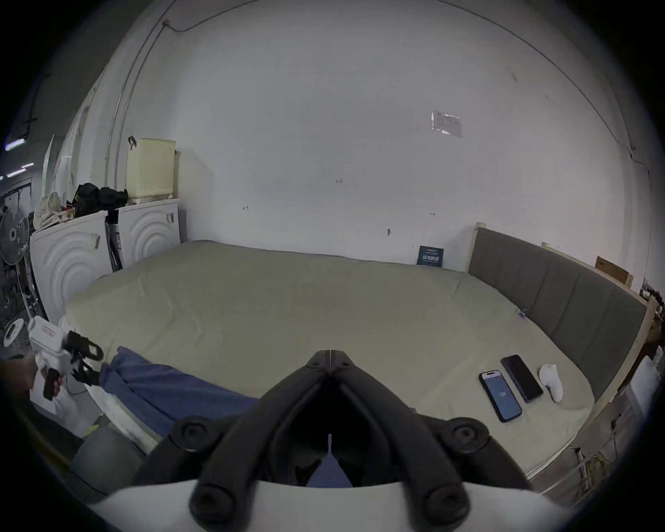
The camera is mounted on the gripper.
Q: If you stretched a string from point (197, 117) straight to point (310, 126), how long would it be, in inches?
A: 40.1 inches
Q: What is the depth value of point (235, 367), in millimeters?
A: 349 millimeters
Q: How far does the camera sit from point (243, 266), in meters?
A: 0.909 meters
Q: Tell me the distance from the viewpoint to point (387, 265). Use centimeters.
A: 114.0 centimeters
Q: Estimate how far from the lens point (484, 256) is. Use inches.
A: 36.3 inches
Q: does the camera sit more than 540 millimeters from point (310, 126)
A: yep
